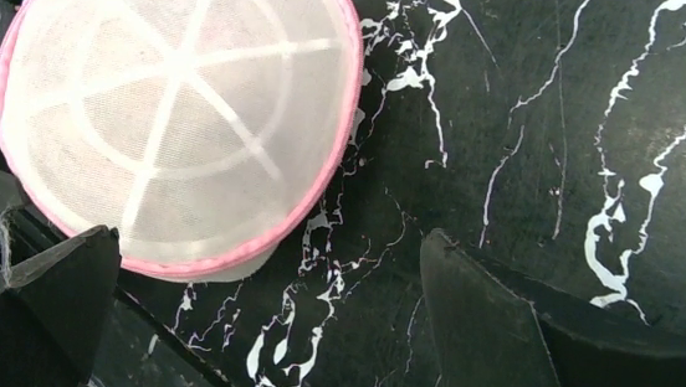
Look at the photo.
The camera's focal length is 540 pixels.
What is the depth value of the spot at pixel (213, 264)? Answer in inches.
8.0in from the camera.
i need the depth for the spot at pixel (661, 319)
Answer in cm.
It's roughly 20.1cm from the lens.
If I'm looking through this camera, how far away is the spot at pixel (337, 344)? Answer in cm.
The spot at pixel (337, 344) sits about 27.1cm away.
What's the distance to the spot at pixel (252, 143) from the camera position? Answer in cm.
About 19.8cm from the camera.
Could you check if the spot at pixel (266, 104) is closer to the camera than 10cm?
no
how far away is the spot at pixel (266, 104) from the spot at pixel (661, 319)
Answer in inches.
It's about 6.3in.
